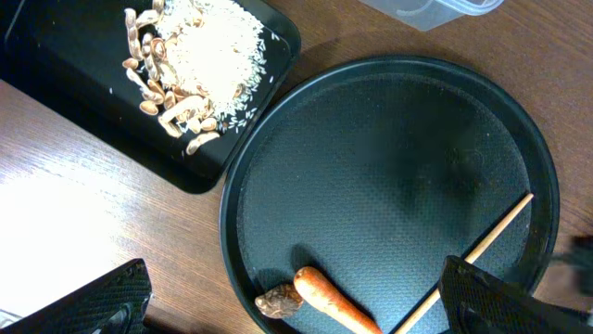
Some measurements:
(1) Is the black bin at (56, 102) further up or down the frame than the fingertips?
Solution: Up.
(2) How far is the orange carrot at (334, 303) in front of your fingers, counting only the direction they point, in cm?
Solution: 16.3 centimeters.
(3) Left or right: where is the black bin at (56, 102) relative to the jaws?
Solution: Left.
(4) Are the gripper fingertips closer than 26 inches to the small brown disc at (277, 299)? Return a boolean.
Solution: True
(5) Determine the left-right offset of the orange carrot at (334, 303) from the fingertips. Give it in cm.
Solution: Right 4.3 centimeters.
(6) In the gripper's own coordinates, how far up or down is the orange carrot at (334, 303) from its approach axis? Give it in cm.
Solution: Down 21.0 centimeters.
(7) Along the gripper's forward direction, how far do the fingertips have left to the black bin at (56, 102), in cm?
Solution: 23.0 centimeters.
